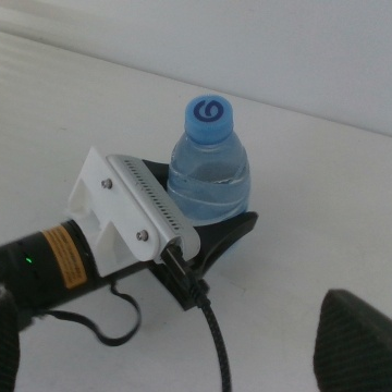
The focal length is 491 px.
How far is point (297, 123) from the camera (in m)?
0.516
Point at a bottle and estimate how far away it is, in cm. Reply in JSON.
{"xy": [209, 173], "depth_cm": 34.3}
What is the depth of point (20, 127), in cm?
56.8
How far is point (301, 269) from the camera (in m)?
0.422
